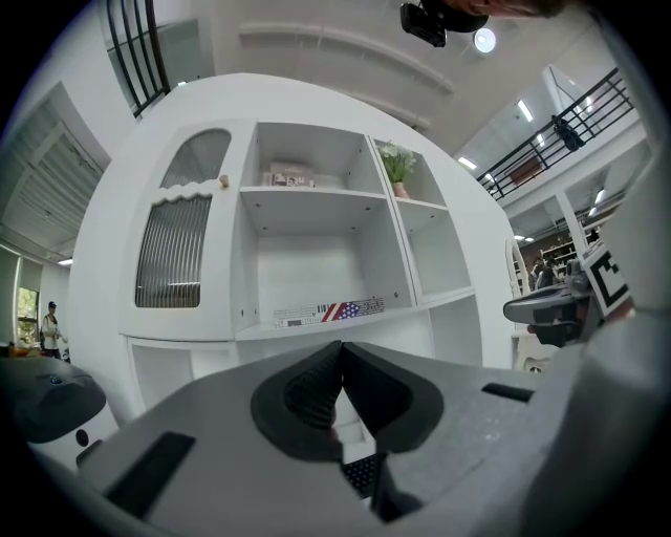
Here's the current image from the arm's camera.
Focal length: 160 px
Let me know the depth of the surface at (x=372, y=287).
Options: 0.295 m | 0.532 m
0.532 m
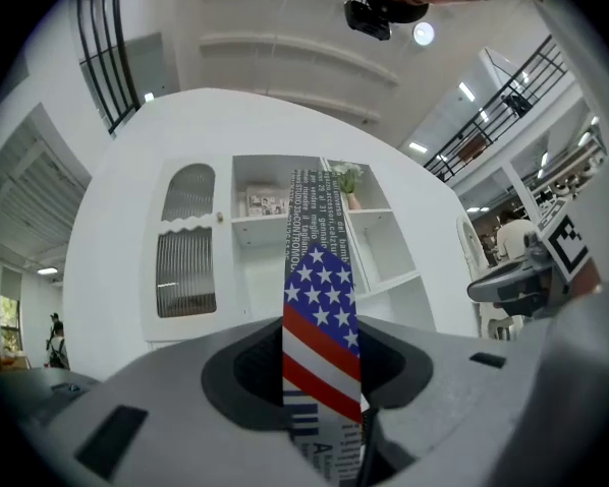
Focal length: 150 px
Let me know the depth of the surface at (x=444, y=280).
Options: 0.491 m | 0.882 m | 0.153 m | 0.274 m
0.882 m
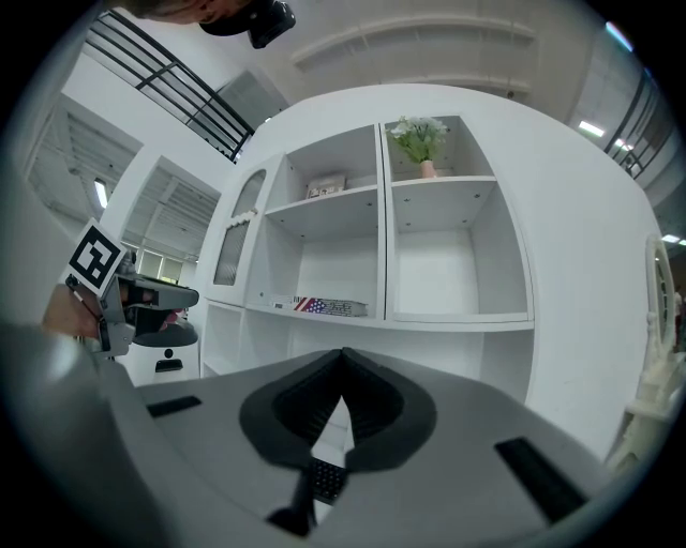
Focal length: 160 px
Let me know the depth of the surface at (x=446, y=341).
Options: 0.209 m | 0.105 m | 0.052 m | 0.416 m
0.416 m
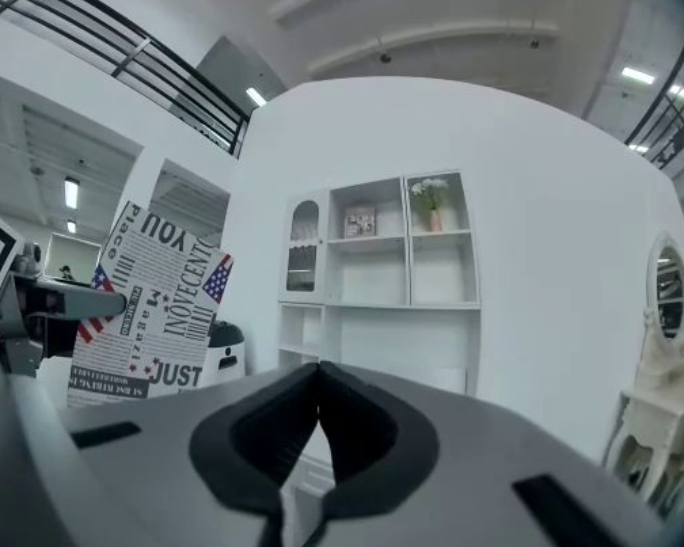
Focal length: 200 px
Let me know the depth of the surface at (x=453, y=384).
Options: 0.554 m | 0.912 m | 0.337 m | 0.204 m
0.912 m
